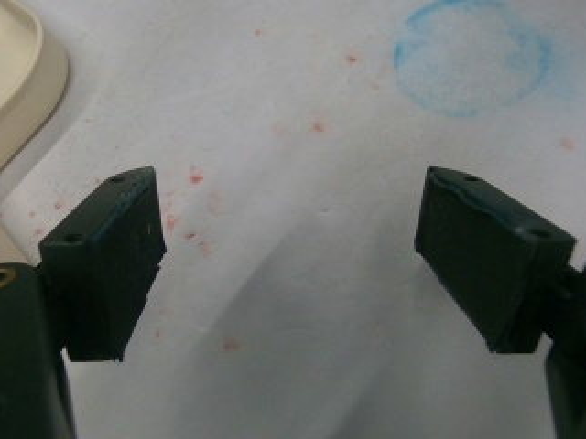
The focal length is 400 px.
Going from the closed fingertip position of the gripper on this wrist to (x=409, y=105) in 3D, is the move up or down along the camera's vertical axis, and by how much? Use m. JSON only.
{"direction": "up", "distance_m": 0.032}

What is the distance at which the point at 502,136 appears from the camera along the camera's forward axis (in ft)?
0.39

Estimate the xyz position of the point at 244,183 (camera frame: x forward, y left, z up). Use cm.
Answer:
(13.3, 1.7, 1.2)

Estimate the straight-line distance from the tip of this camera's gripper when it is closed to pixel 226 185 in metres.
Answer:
0.04

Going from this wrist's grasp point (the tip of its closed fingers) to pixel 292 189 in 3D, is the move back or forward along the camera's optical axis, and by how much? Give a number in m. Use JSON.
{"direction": "forward", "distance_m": 0.021}

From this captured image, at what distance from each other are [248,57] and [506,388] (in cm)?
13.6

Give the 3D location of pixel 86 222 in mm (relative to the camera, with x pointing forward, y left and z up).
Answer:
(78, 42, -1)

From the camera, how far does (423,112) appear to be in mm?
128

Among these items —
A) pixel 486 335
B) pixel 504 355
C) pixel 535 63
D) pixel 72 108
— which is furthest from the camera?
pixel 72 108

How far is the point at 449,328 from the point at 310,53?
0.10 metres

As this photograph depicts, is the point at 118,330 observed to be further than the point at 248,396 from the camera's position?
No

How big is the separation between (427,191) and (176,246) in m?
0.08

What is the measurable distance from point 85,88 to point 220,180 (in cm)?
8.6

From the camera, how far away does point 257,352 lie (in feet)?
0.37

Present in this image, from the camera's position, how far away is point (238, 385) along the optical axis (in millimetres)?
111

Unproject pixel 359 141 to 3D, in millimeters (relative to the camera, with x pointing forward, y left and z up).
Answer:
(129, -21, 25)

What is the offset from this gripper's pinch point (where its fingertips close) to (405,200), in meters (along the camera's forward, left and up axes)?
(0.012, -0.035, 0.001)

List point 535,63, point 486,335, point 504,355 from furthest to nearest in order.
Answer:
1. point 535,63
2. point 504,355
3. point 486,335

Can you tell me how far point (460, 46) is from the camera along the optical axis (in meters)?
0.13

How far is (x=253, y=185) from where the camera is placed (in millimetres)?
133

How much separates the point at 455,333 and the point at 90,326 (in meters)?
0.09

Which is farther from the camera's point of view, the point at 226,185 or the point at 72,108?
the point at 72,108

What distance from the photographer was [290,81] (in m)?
0.14

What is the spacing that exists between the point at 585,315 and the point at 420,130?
2.98 inches

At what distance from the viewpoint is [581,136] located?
0.375ft

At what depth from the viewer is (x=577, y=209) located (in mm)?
108

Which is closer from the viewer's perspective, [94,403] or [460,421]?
[460,421]
